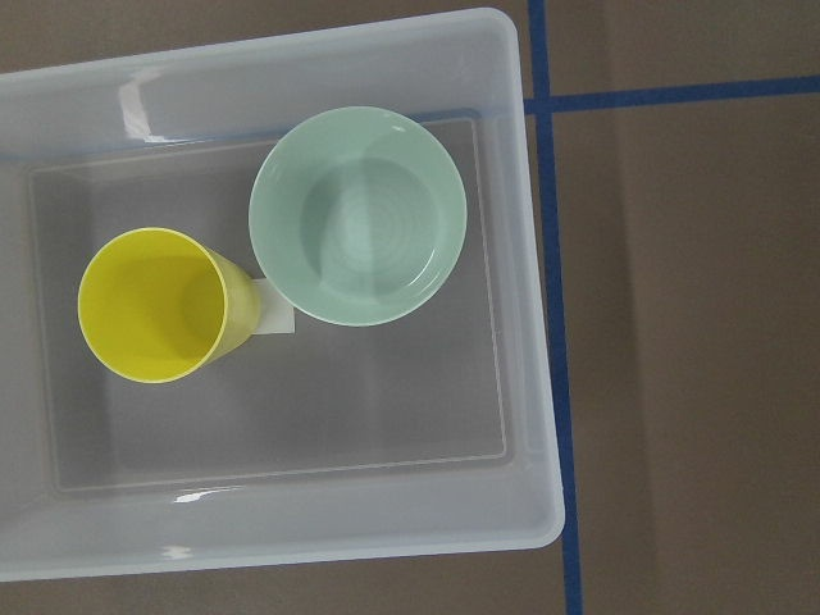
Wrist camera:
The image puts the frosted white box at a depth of 11 inches.
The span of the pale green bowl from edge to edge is 5 inches.
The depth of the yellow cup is 14 inches.
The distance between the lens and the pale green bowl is 14 inches.
